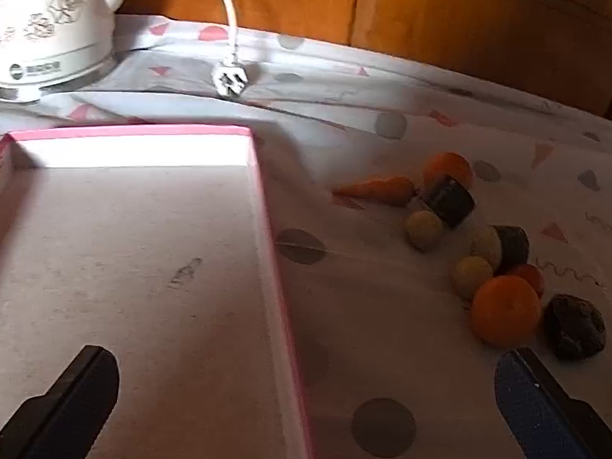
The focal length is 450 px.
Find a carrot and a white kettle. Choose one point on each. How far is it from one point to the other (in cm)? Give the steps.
Carrot: pixel (392, 191), depth ≈ 32.2 cm
White kettle: pixel (49, 2), depth ≈ 33.9 cm
Offset across the image ≈ 35.1 cm
Depth offset = 33.9 - 32.2 = 1.7 cm
Total distance = √(offset across the image² + depth offset²) = √(35.1² + 1.7²) = 35.1 cm
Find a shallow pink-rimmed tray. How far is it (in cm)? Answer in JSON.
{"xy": [131, 242], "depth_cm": 25.1}
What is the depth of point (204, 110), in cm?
36.7
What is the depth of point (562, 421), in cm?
7.1
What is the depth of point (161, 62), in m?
0.47
